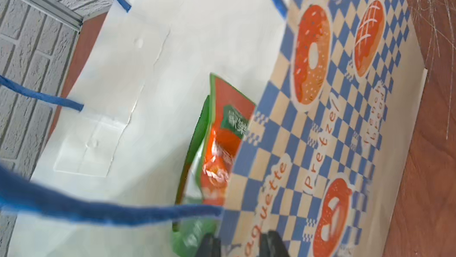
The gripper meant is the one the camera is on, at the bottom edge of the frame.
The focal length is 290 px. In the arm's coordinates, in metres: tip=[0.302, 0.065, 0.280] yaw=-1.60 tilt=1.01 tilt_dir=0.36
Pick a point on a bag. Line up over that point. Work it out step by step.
Bag: pixel (317, 171)
Going straight down, the gripper lands at: (351, 240)
Gap right in the picture ~ 0.004 m
Gap up in the picture ~ 0.034 m
Picture right, in the arm's axes = (cos(yaw), sin(yaw)) = (cos(-1.60), sin(-1.60)) = (-0.029, -1.000)
Picture up, in the arm's axes = (-sin(yaw), cos(yaw)) = (1.000, -0.029)
Move = gap right * picture right + gap up * picture up = 0.004 * (-0.029, -1.000) + 0.034 * (1.000, -0.029) = (0.034, -0.005) m
New position = tip + move = (0.302, 0.065) + (0.034, -0.005) = (0.336, 0.060) m
Distance to move = sqrt(0.034**2 + (-0.005)**2) = 0.034 m
Lined up before the move (within 0.02 m)? 0.034 >= 0.02, so no
